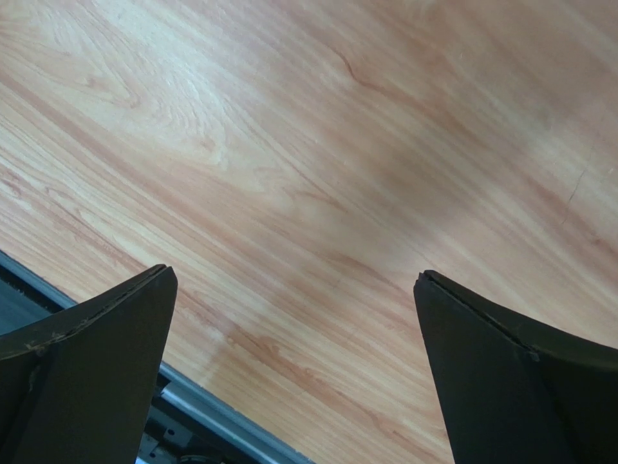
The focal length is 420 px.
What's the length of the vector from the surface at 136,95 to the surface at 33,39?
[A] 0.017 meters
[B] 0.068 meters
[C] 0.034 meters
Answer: B
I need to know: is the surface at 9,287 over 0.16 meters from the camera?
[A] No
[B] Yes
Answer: B
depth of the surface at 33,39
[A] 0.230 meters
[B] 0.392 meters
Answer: A
